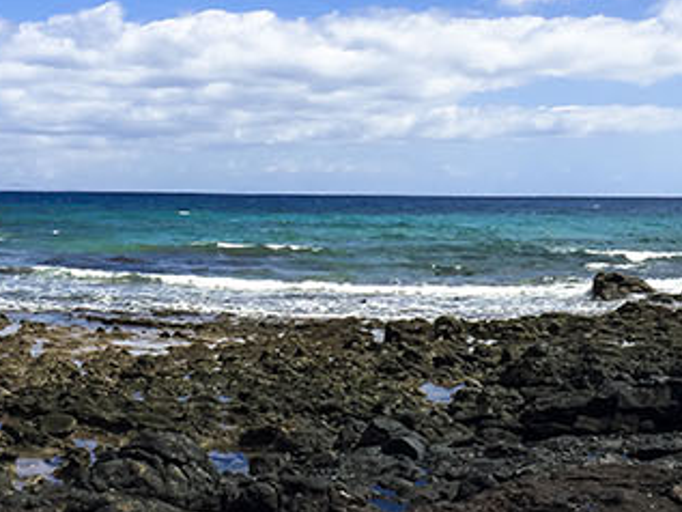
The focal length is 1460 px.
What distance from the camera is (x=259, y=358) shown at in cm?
2295

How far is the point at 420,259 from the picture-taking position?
51.7 meters

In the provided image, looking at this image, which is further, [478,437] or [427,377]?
[427,377]

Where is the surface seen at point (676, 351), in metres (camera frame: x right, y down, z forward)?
(4.93, 1.46, 25.08)

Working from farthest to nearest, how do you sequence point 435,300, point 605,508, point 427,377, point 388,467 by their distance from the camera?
point 435,300
point 427,377
point 388,467
point 605,508

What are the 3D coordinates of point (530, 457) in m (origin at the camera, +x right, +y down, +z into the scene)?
(1.72, 2.00, 15.70)

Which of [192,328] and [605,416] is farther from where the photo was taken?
[192,328]

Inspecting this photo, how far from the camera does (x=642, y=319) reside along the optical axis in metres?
29.9

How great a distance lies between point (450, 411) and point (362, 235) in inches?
2172

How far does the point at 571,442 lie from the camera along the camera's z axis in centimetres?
1674

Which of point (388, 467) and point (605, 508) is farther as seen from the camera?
point (388, 467)

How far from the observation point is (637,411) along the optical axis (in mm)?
17831

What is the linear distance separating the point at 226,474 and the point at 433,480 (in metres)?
1.92

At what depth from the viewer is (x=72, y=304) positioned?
33047mm

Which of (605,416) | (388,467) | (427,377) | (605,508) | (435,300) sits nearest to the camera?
(605,508)

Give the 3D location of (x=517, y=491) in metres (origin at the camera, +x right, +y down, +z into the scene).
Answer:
(1.27, 1.86, 12.45)

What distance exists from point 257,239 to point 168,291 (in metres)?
33.5

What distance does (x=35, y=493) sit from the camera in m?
11.9

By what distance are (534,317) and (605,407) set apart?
12.1 metres

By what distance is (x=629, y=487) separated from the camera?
12.9 metres

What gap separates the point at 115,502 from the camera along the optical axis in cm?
1070

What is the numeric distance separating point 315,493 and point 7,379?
9.67 m

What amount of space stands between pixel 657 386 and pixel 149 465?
7.90 metres
